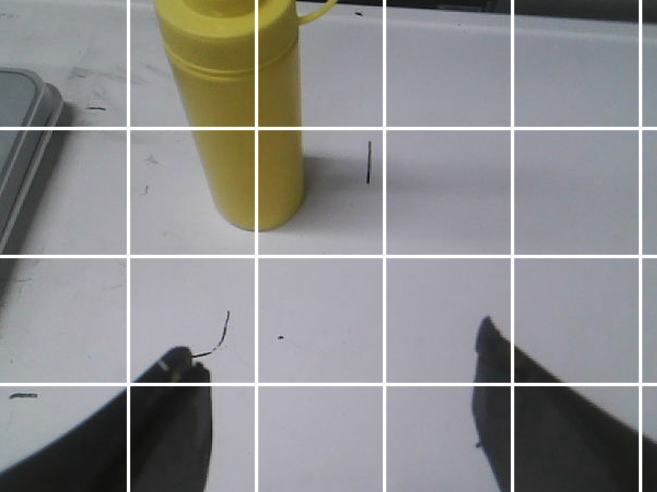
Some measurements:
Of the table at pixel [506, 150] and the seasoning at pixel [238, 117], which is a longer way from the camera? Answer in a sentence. It's the table.
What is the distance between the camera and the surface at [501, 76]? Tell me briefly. Depth: 43.1 centimeters.
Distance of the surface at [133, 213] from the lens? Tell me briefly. 36.4 centimeters, roughly.
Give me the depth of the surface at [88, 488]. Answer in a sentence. It's 6.6 centimeters away.
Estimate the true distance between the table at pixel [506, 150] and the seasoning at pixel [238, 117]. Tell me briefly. Roughly 22.3 centimeters.
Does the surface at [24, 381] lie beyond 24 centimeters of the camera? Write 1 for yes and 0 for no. 1
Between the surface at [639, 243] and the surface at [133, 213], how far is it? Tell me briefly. Roughly 34.0 centimeters.
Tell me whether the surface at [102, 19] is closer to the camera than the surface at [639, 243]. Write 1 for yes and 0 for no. 0
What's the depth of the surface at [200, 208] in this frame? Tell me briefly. 36.8 centimeters from the camera.
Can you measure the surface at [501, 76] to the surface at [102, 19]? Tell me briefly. About 33.1 centimeters apart.
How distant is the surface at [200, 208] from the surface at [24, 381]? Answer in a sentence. I'd say 14.6 centimeters.
